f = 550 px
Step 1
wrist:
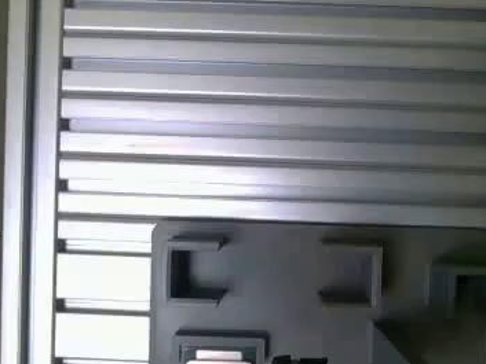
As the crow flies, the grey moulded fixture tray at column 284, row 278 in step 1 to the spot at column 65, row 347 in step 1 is 153 millimetres.
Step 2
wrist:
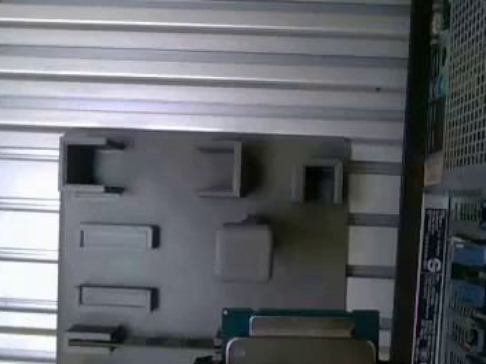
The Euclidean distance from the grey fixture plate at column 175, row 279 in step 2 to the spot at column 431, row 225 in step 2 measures 193 millimetres.
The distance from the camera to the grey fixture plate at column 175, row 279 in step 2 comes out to 410 millimetres.
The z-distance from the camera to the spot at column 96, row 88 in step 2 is 426 millimetres.
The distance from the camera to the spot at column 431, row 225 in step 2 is 385 millimetres.
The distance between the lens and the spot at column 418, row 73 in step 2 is 395 millimetres.
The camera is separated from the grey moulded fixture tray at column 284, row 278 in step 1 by 346 millimetres.
